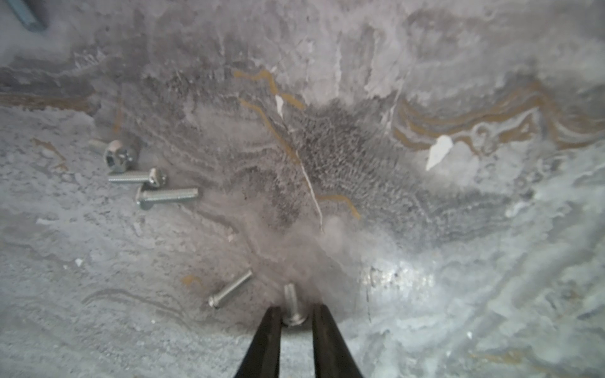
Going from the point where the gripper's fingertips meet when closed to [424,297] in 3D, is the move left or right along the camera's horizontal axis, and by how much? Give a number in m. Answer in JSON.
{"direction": "right", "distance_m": 0.055}

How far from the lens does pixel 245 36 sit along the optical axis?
73mm

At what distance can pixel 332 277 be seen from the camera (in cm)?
9.1

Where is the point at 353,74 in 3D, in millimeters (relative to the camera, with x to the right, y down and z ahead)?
(20, -39, 74)

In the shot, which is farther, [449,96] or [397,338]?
[397,338]

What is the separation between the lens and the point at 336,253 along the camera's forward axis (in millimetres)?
88

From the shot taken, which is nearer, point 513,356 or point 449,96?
point 449,96

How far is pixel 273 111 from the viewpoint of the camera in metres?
0.078

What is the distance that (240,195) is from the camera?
8.5cm

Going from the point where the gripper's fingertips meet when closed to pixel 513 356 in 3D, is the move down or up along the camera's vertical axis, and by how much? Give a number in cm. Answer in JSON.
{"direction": "down", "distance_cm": 1.8}

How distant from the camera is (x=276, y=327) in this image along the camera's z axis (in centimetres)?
8.0

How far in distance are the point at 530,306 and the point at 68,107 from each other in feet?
0.660

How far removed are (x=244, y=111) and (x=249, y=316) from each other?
8.3 cm

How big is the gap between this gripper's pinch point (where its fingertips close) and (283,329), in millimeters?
10

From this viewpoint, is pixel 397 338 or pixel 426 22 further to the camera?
pixel 397 338

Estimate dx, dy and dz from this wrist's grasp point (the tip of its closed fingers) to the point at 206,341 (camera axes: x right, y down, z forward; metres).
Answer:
(-0.043, 0.015, 0.005)

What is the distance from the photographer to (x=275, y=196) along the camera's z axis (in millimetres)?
84

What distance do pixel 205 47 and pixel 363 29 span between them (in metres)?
0.054

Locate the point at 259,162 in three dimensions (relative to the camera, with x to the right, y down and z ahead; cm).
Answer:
(-1.5, -1.1, 8.2)

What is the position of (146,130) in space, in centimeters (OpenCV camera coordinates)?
(-5.8, -2.3, 8.1)

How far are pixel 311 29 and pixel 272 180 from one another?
0.167ft

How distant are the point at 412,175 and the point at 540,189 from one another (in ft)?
0.158

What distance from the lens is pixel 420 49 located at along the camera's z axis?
0.236 ft

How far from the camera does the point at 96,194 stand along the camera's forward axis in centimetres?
8.8

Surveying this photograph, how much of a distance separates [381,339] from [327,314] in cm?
3.2
